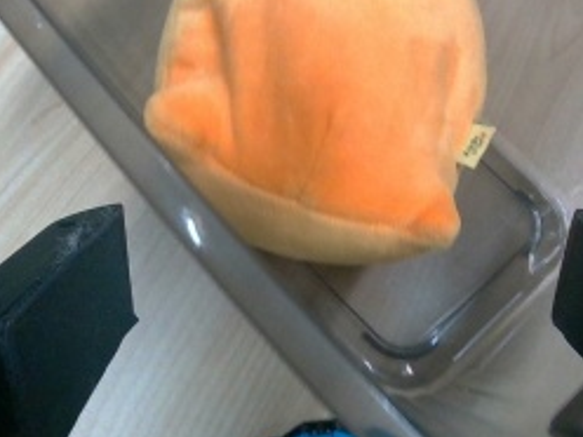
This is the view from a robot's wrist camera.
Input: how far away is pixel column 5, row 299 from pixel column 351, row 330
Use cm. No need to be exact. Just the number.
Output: 18
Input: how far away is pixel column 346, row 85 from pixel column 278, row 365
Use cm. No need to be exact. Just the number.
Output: 13
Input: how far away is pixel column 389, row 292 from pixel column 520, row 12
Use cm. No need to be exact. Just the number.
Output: 17
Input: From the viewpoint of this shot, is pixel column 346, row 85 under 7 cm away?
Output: No
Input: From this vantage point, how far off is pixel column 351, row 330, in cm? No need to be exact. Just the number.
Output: 23
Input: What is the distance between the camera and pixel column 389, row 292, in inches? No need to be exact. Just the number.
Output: 9
